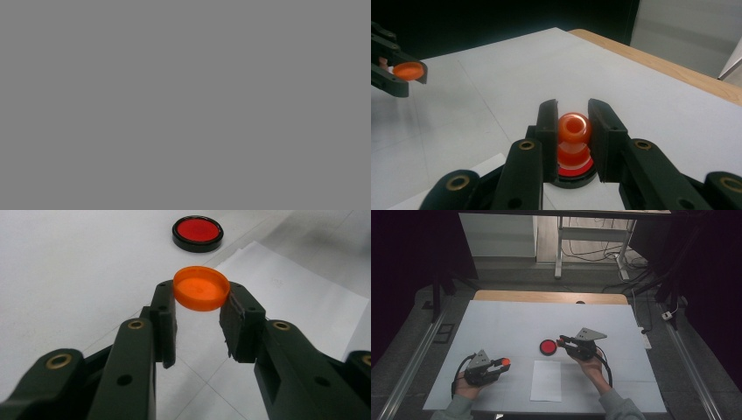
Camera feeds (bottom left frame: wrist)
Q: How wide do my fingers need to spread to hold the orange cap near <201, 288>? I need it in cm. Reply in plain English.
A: The orange cap near <201, 288> has a width of 3.2 centimeters.
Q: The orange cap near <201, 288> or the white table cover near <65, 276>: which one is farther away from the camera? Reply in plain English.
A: Given the orange cap near <201, 288> and the white table cover near <65, 276>, the farther one from the lens is the white table cover.
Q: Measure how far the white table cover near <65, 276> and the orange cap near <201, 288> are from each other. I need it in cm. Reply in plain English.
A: Straight-line distance, the white table cover near <65, 276> to the orange cap near <201, 288>: 17.3 centimeters.
